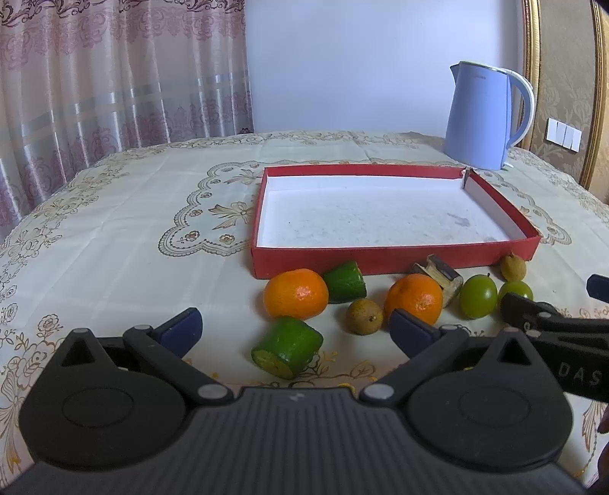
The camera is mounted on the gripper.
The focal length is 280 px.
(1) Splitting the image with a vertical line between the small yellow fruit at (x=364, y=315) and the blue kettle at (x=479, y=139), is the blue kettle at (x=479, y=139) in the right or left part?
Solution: Right
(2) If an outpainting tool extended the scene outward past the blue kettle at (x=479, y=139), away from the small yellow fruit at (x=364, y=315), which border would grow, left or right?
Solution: Right
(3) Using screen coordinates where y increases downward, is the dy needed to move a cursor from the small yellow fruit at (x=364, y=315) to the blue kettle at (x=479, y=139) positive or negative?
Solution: Negative
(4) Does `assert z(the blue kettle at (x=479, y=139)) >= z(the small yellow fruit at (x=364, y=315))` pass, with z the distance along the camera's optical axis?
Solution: Yes
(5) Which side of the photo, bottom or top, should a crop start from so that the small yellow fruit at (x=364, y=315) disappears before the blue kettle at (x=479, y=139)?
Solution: Bottom
